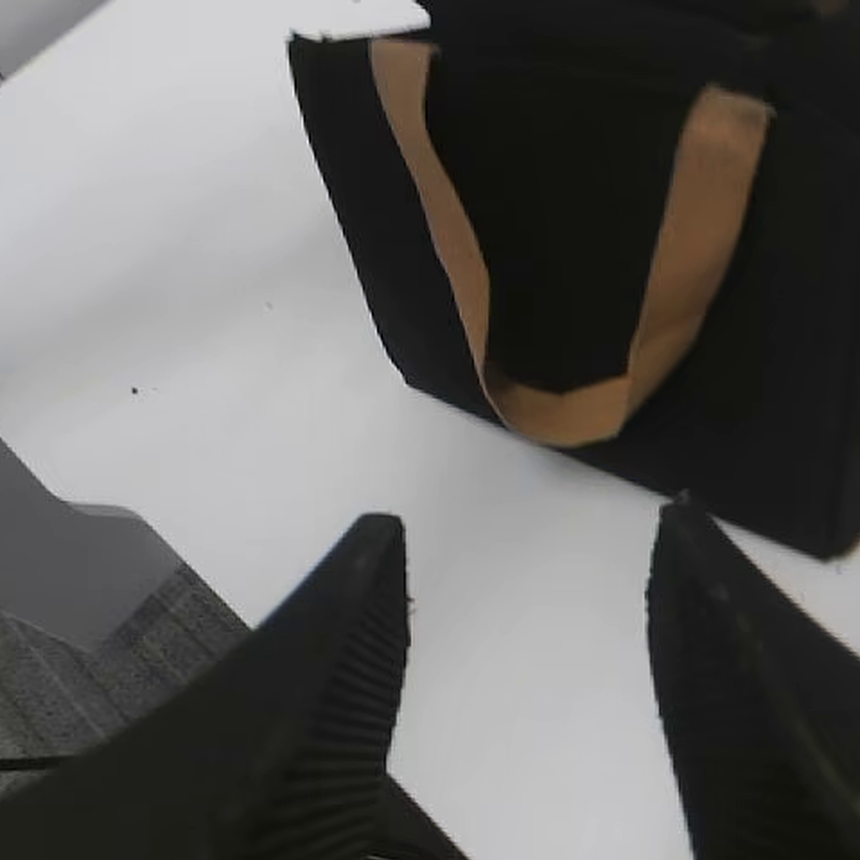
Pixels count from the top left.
end effector tip to the bag at (677, 180) distance	196mm
